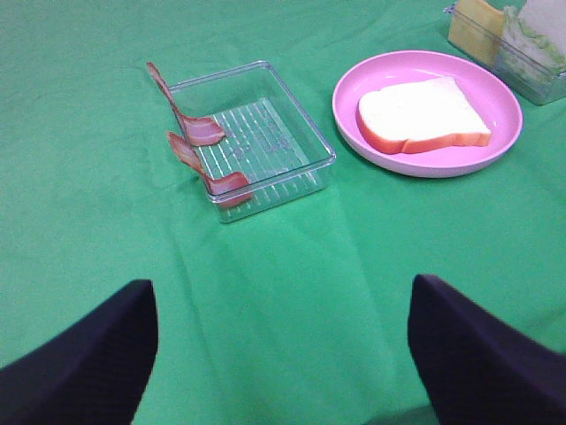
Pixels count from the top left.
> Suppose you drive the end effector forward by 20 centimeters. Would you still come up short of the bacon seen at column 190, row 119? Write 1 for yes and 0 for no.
1
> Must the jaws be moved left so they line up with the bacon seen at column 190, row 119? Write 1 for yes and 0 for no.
1
